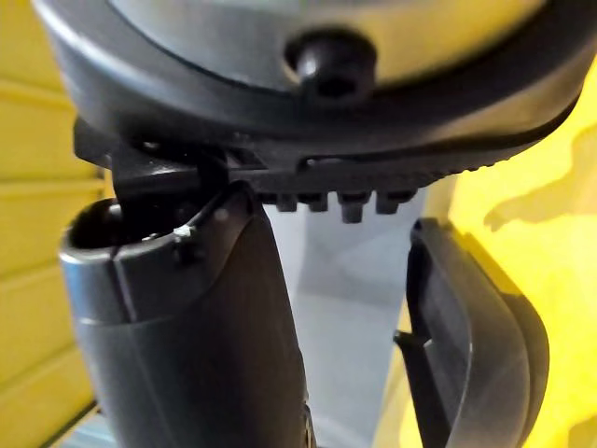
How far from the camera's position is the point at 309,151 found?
0.206 ft

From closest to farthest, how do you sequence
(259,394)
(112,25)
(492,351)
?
1. (112,25)
2. (259,394)
3. (492,351)

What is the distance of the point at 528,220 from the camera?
156mm

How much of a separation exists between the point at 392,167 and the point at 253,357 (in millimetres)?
58

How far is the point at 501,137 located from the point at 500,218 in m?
0.138

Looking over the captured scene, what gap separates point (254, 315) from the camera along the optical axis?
2.64 inches

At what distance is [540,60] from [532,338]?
133 millimetres

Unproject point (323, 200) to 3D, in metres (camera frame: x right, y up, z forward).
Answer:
(0.006, 0.009, 0.096)

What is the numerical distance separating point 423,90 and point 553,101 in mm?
31

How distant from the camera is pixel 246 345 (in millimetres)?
66

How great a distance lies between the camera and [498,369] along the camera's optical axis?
11.7 cm

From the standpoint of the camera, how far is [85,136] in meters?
0.075

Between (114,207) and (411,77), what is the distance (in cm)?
7.0

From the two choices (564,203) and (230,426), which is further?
(564,203)

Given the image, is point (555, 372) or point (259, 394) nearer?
point (259, 394)

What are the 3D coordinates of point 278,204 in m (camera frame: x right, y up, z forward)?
(-0.009, 0.008, 0.095)

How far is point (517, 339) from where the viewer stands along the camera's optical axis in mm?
122

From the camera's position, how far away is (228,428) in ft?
0.212

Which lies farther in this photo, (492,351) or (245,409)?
(492,351)

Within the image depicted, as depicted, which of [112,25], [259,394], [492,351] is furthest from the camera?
[492,351]

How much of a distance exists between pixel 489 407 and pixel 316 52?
0.148 meters

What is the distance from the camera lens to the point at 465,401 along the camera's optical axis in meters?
0.123

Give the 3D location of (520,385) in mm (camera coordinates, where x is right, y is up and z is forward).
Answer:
(90, -66, 116)
